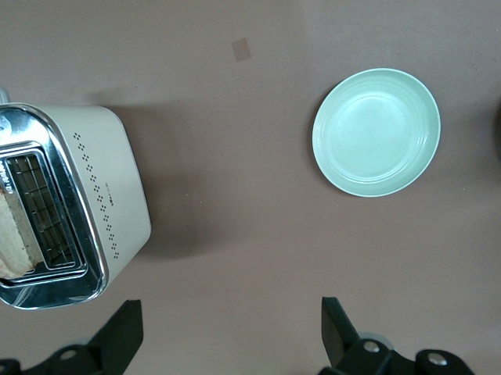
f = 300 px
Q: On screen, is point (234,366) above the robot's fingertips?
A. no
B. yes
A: A
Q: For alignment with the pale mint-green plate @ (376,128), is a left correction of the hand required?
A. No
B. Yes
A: A
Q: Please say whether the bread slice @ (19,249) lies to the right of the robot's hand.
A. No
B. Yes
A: A
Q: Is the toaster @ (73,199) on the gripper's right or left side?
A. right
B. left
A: B
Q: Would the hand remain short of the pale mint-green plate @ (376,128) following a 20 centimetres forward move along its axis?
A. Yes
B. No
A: A
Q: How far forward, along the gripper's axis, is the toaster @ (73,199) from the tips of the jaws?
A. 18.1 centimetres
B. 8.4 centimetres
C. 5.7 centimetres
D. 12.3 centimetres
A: A
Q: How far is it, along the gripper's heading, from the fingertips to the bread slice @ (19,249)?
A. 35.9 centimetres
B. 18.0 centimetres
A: B
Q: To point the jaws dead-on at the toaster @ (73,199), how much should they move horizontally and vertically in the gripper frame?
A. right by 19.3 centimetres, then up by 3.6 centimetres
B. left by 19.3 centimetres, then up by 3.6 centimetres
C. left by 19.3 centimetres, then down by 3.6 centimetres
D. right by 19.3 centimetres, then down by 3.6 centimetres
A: B
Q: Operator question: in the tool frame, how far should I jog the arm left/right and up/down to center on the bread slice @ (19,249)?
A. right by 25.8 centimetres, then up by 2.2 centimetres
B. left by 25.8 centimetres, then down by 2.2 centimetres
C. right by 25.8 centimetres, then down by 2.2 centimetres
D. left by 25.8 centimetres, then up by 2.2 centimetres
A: B
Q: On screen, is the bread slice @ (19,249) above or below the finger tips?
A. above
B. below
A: A
